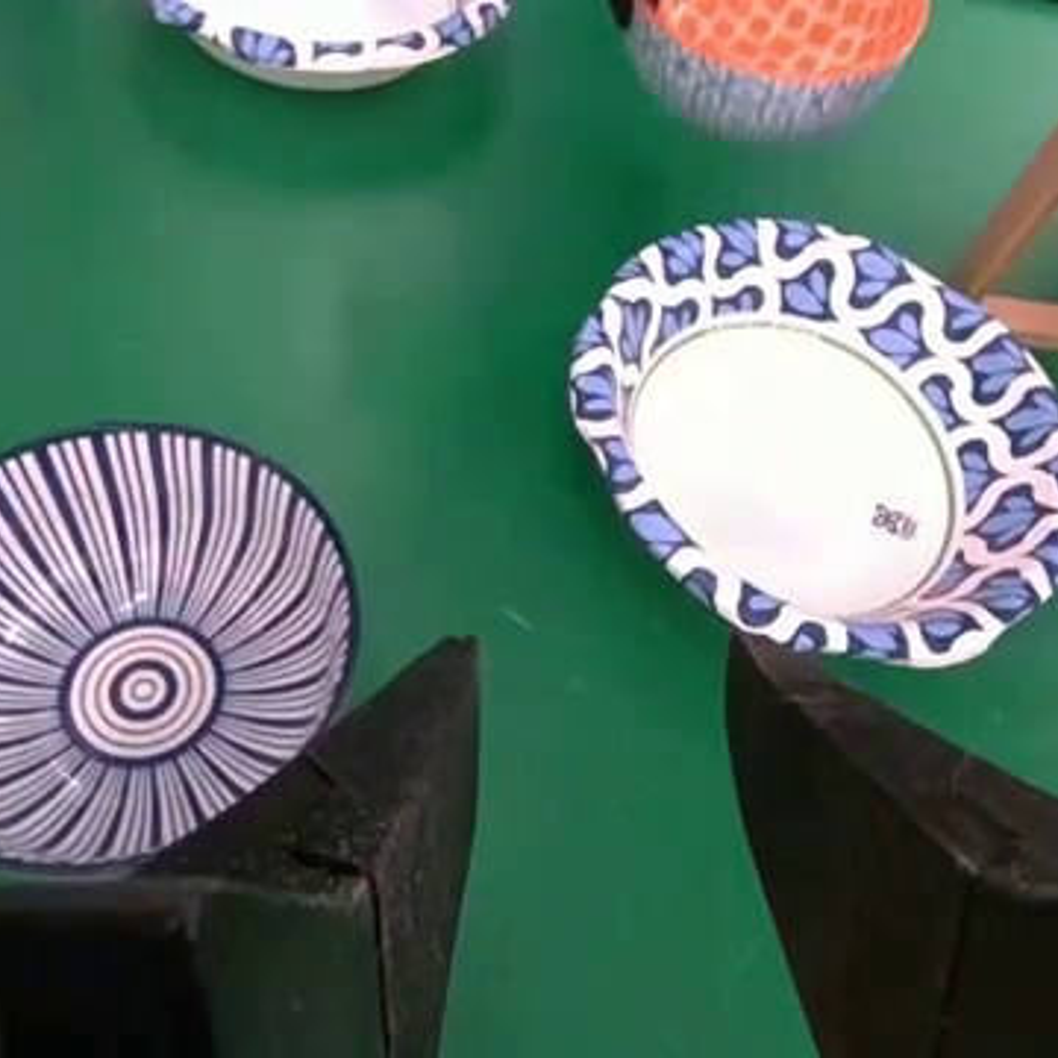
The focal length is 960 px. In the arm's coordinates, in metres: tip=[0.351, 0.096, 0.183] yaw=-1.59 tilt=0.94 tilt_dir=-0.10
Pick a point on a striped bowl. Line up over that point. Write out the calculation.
Striped bowl: pixel (101, 642)
Where the gripper would land: (503, 961)
Gap right in the picture ≈ -0.120 m
Gap up in the picture ≈ 0.079 m
Picture right, in the arm's axes = (cos(yaw), sin(yaw)) = (cos(-1.59), sin(-1.59)) = (-0.019, -1.000)
Picture up, in the arm's axes = (-sin(yaw), cos(yaw)) = (1.000, -0.019)
Move = gap right * picture right + gap up * picture up = -0.120 * (-0.019, -1.000) + 0.079 * (1.000, -0.019) = (0.081, 0.118) m
Goal = tip + move = (0.351, 0.096) + (0.081, 0.118) = (0.432, 0.214) m
Length of the move = sqrt(0.081^2 + 0.118^2) = 0.143 m
Lined up before moving (within 0.02 m)? 0.143 >= 0.02, so no
